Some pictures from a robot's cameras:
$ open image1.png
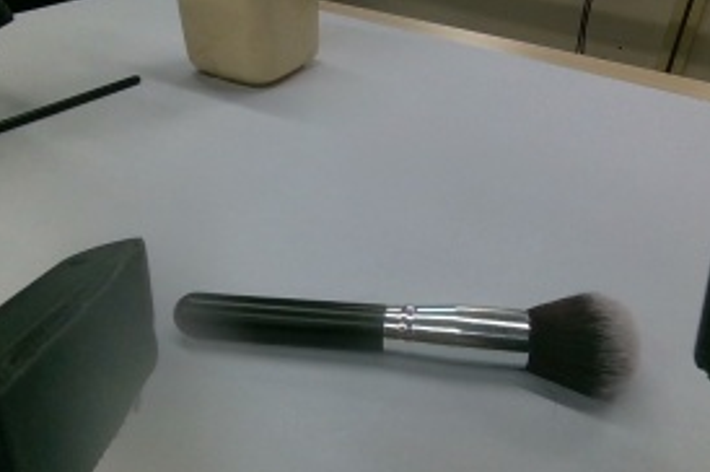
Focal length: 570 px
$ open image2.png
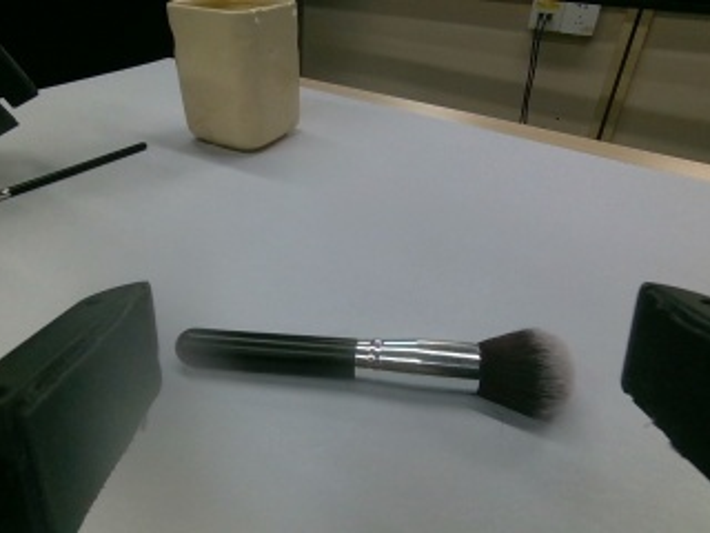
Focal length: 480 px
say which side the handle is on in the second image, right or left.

left

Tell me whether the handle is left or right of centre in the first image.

left

